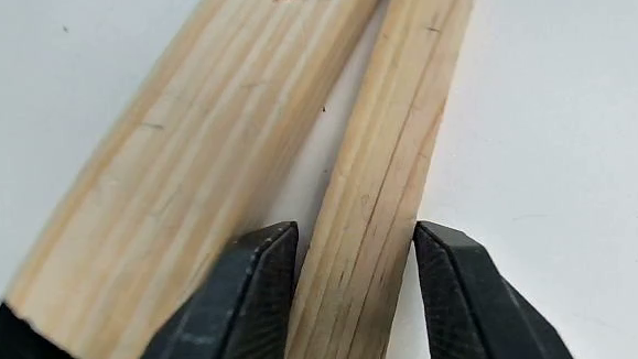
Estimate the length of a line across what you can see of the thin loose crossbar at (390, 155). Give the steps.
Actual size ≈ 2.7 cm
Endpoints: (341, 143), (429, 165)
Size in the image = √((429 − 341)² + (165 − 143)²) = 91 px
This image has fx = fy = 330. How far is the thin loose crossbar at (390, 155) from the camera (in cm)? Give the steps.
Depth = focal length × actual size / size in the image = 330 × 2.7 / 91 = 9.8 cm
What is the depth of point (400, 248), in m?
0.10
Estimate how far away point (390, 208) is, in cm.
9.8
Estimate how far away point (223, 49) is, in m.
0.10
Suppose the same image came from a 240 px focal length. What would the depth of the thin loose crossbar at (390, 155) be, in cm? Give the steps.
Depth = focal length × actual size / size in the image = 240 × 2.7 / 91 = 7.1 cm
